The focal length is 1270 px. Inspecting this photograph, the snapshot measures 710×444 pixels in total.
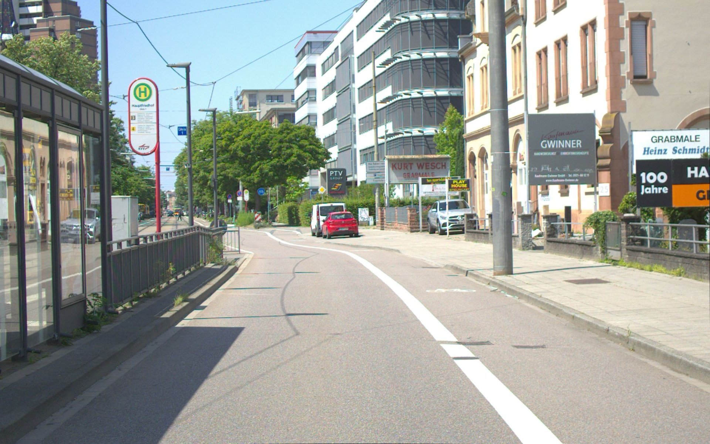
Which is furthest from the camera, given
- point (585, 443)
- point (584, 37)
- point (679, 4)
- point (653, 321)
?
point (584, 37)

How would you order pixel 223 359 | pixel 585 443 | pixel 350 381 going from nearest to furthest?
1. pixel 585 443
2. pixel 350 381
3. pixel 223 359

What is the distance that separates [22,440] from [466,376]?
4.65 m

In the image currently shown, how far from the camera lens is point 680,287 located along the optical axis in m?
20.5

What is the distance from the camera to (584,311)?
17.2m

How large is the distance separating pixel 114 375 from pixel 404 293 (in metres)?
11.4

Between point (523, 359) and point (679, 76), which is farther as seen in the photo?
point (679, 76)

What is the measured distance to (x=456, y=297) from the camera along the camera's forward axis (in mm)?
21306

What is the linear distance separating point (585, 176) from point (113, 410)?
3129 cm

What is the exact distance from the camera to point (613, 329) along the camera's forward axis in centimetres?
1505

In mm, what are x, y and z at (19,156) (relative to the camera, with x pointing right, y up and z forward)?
(-2950, 533, 11200)

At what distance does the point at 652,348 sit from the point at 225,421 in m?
5.66

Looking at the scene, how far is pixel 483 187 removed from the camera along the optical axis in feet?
182

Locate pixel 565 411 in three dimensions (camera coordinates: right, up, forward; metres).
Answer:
(1.59, -1.44, 9.48)

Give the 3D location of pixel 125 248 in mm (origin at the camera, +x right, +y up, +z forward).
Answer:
(-3285, -445, 18315)

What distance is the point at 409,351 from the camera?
1348 cm

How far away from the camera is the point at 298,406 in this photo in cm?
984

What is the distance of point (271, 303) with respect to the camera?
2025 centimetres

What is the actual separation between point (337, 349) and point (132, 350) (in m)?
2.33

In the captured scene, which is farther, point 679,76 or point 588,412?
point 679,76

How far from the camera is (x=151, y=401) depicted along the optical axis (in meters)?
10.0

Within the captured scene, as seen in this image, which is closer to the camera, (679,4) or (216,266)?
(216,266)

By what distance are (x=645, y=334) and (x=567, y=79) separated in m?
33.4
